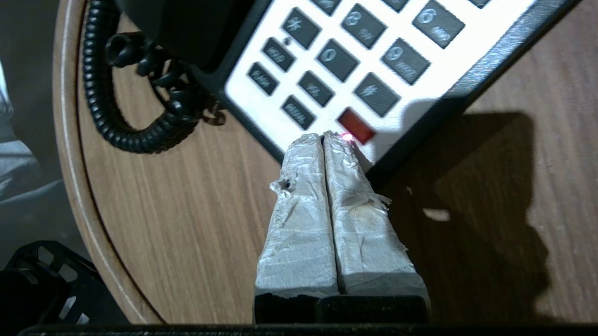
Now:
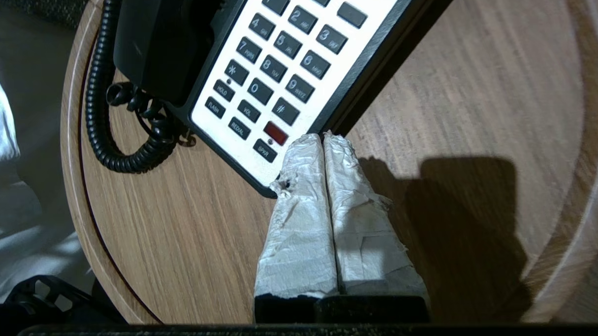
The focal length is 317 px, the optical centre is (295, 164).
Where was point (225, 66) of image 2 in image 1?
[283, 18]
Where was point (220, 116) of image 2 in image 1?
[269, 92]
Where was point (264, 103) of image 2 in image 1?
[342, 79]
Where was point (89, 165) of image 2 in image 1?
[89, 137]
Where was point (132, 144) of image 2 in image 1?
[142, 115]
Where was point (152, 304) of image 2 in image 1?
[164, 309]
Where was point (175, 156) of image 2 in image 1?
[197, 136]
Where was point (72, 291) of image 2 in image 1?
[77, 261]
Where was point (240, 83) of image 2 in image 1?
[306, 46]
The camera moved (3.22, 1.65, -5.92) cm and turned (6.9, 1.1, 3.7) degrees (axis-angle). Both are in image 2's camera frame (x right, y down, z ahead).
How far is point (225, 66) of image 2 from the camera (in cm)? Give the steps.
In image 1: (283, 18)
Lens distortion: small
Corrected for the turn = (283, 18) rotated by (-6.9, -1.1, -3.7) degrees = (270, 63)
Parallax in x = 270 − 225 = 45 px
Pixels from centre = 270 − 295 = -25 px
Depth = (focal length × move right − pixels from centre × move ahead) / parallax = (317 × 3.22 − (-25) × (-5.92)) / 45 = (1020.74 − 148) / 45 = 872.74 / 45 = 19.4 cm
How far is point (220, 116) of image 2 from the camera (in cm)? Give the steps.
In image 1: (269, 92)
Lens distortion: small
Corrected for the turn = (269, 92) rotated by (-6.9, -1.1, -3.7) degrees = (260, 133)
Parallax in x = 260 − 220 = 40 px
Pixels from centre = 260 − 295 = -35 px
Depth = (focal length × move right − pixels from centre × move ahead) / parallax = (317 × 3.22 − (-35) × (-5.92)) / 40 = (1020.74 − 207.2) / 40 = 813.54 / 40 = 20.3 cm
